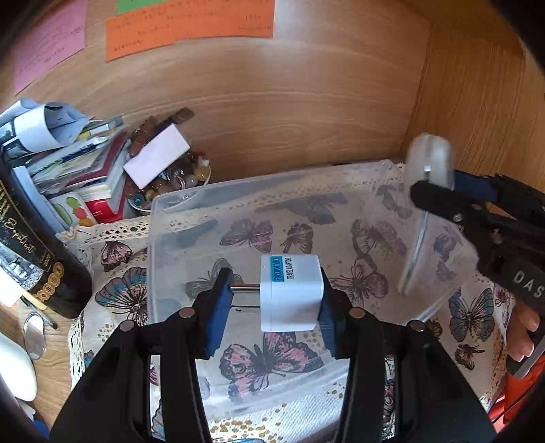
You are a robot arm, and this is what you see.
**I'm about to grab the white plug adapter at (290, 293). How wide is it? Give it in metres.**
Approximately 0.03m

